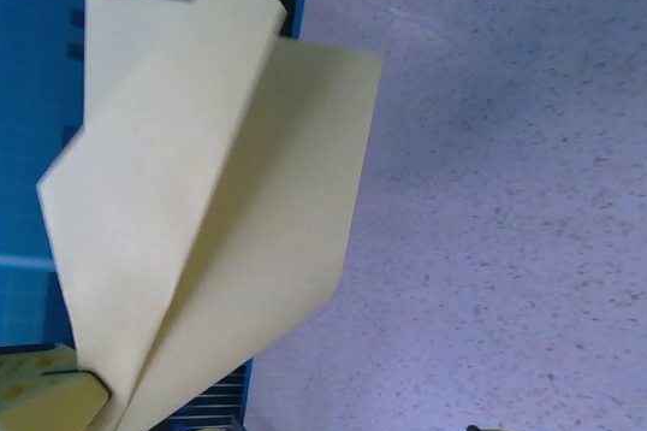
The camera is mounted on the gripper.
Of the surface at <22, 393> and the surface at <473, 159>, the surface at <473, 159> is lower.
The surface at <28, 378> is 26.4cm above the tabletop.
